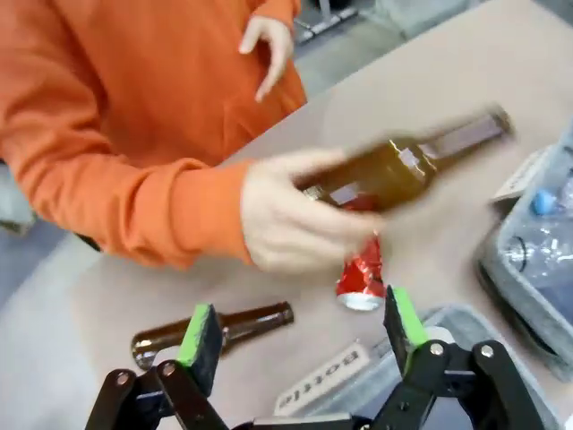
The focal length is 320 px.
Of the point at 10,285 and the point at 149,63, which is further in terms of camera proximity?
the point at 10,285

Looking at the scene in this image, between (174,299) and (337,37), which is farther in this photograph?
(337,37)

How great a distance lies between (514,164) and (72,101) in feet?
1.942

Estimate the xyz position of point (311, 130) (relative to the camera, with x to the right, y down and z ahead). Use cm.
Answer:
(3.7, -13.4, 47.4)

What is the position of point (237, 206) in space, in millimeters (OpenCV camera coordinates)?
(-37, -10, 248)

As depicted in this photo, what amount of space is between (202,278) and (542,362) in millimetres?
451

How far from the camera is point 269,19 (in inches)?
15.99

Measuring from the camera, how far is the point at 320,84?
5.723 ft

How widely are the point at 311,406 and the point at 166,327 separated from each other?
0.181m

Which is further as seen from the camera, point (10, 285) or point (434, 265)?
point (10, 285)

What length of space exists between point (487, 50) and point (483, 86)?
119mm

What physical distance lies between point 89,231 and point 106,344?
19.2 cm

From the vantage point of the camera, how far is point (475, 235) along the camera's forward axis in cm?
36.4

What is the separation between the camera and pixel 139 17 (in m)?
0.311

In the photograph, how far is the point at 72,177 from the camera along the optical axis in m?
0.291

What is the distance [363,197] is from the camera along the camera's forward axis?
0.839 feet

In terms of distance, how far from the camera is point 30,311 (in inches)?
55.27

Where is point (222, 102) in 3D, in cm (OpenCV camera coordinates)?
(-9.4, -17.2, 45.3)

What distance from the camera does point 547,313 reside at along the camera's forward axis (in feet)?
0.756

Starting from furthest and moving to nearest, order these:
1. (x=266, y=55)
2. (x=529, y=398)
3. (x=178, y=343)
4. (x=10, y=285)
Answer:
(x=10, y=285)
(x=266, y=55)
(x=178, y=343)
(x=529, y=398)

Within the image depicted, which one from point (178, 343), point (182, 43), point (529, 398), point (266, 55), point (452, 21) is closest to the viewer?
point (529, 398)

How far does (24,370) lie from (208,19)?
1.985m

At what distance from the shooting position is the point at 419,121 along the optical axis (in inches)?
17.58
